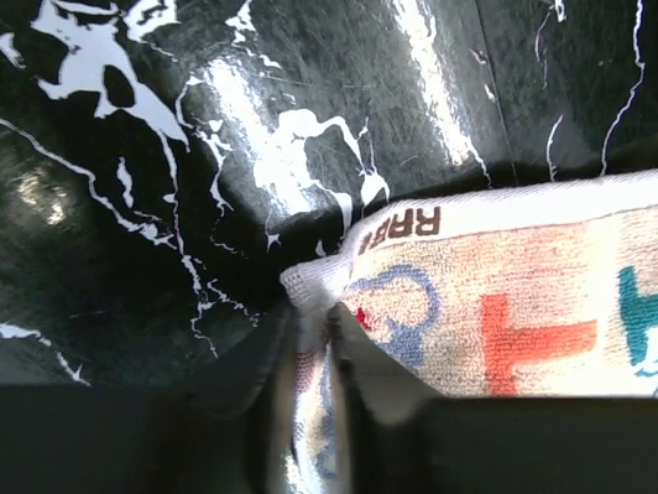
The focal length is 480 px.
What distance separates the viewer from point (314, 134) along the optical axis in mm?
133

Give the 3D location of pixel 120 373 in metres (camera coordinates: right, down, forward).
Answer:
(-0.061, 0.037, 0.139)

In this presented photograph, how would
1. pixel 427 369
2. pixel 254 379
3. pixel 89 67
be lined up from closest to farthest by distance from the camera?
1. pixel 254 379
2. pixel 89 67
3. pixel 427 369

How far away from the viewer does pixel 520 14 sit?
0.14 metres

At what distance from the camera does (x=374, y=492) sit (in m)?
0.06

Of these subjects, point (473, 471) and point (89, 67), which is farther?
point (89, 67)

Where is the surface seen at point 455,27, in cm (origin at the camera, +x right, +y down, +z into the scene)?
(3.6, -6.2, 13.6)

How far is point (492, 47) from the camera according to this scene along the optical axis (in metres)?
0.14

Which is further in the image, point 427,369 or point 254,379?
point 427,369

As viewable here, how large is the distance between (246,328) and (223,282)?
0.02m

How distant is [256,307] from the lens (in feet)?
0.48

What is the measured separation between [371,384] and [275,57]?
8.4 centimetres

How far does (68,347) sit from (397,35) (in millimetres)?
124

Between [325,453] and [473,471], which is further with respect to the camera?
[325,453]

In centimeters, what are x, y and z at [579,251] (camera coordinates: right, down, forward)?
(8.3, 0.2, 16.1)

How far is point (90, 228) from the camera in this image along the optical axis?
12.0 centimetres

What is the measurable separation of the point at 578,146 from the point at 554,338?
0.07m

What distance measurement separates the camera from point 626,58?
6.47 inches

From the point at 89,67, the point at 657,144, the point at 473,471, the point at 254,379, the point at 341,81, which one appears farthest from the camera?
the point at 657,144

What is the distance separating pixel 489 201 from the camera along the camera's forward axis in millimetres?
155

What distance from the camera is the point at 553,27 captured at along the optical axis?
148 millimetres

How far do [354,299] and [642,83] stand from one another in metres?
0.13

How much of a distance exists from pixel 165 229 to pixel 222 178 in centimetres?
2.0
